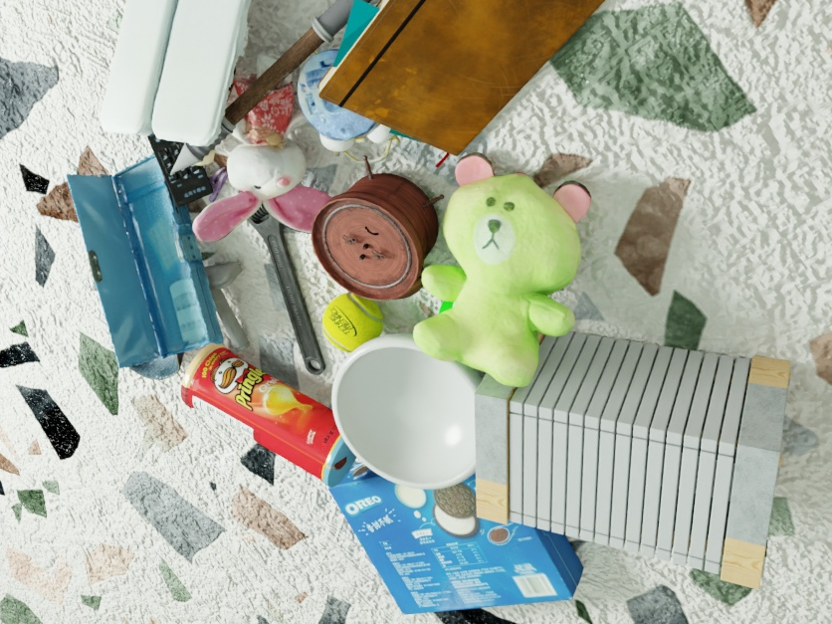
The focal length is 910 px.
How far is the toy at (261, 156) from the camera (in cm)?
93.5
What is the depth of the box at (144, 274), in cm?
103.4
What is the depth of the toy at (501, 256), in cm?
84.5
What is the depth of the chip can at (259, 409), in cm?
108.8
